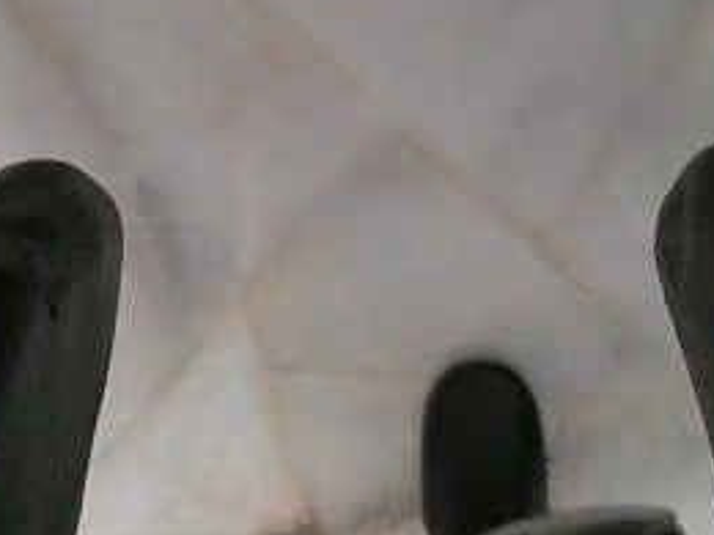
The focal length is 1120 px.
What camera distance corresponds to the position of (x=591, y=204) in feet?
2.129

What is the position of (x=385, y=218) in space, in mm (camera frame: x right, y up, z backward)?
(17, 29, -654)

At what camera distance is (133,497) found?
0.666m

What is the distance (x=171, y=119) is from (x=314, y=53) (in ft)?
0.308

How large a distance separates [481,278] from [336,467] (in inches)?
5.45

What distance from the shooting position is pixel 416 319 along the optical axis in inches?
25.79

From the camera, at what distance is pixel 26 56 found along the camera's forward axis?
0.660 m

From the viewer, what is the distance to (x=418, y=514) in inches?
25.83

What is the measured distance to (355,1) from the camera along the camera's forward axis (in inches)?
25.54

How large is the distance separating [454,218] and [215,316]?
0.499ft

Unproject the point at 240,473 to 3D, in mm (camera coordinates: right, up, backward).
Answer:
(-69, -119, -662)

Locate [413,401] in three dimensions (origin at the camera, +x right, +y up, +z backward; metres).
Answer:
(0.032, -0.077, -0.656)

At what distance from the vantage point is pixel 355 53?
0.650 m

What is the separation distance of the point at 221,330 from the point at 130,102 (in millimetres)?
146

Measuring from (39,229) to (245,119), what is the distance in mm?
580

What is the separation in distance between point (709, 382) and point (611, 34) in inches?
22.79

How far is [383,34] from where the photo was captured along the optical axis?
2.130 ft

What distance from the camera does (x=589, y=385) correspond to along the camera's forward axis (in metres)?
0.653
